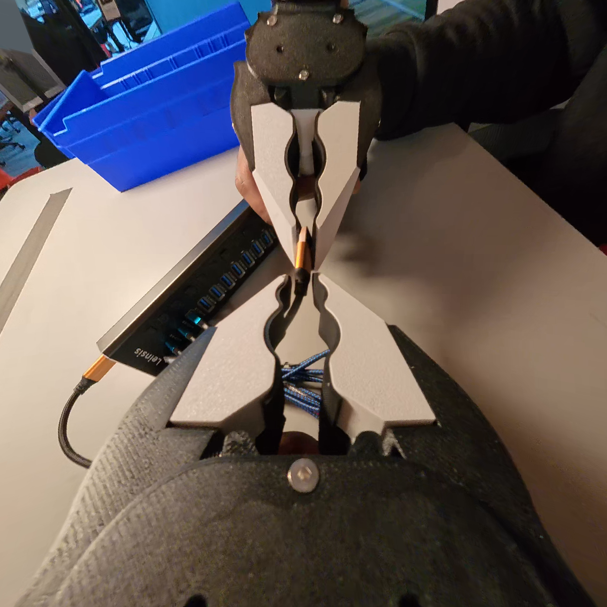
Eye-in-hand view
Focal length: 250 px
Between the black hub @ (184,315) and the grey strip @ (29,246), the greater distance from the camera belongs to the grey strip.
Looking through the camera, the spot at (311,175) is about 0.199 m away.
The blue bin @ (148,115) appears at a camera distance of 0.320 m.
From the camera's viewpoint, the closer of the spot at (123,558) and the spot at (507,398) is the spot at (123,558).
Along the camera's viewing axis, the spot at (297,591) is 0.038 m out.
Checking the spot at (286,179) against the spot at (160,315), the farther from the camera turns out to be the spot at (160,315).
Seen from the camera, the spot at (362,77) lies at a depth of 0.154 m.
